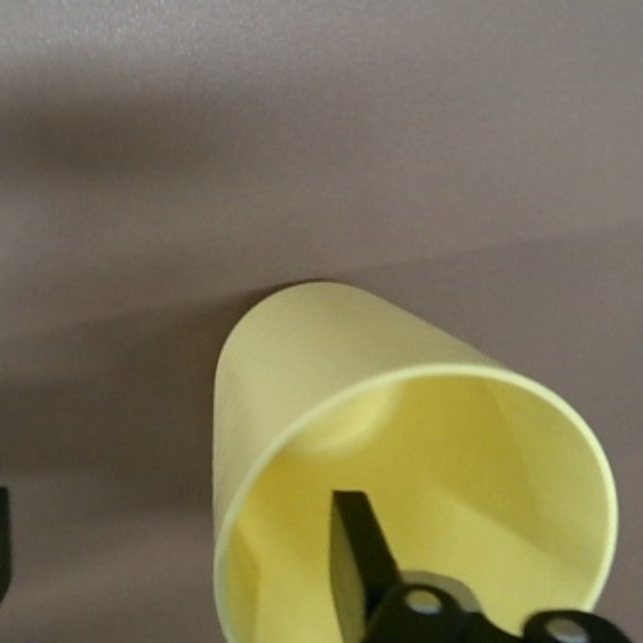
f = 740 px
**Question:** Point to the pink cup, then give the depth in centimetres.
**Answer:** I don't see a pink cup.

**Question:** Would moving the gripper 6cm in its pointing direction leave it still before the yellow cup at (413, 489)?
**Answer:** nope

